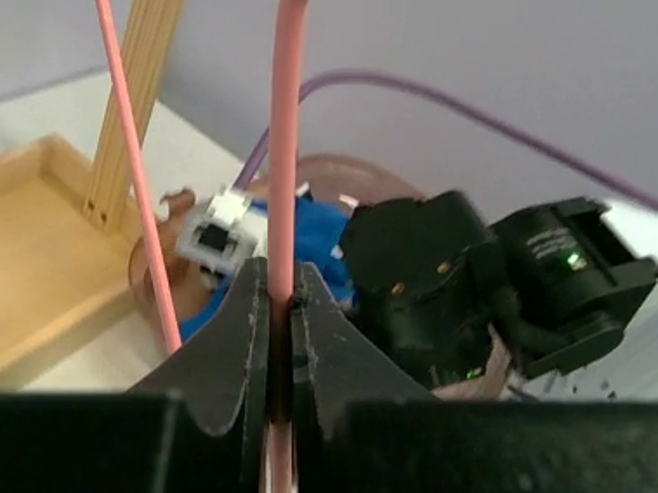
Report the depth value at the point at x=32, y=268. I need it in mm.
About 710 mm from the camera.

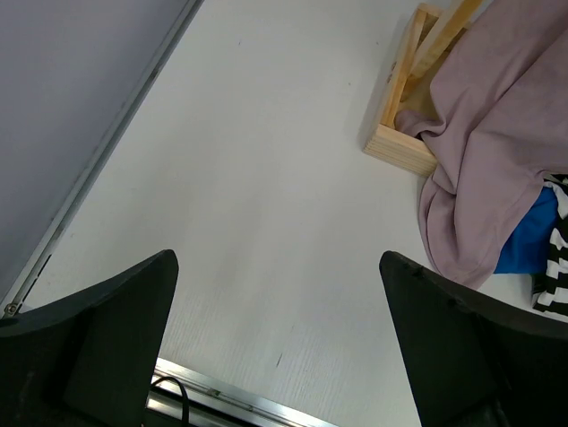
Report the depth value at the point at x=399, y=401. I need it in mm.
About 388 mm from the camera.

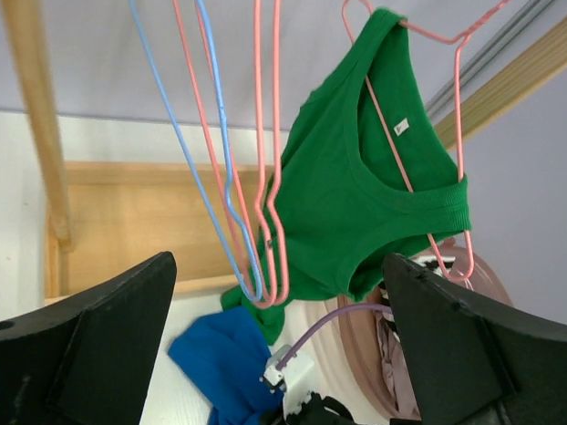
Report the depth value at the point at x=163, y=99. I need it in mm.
About 689 mm from the camera.

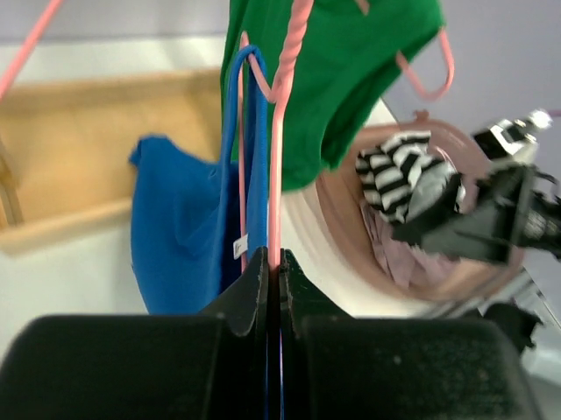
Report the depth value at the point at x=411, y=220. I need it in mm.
About 426 mm from the camera.

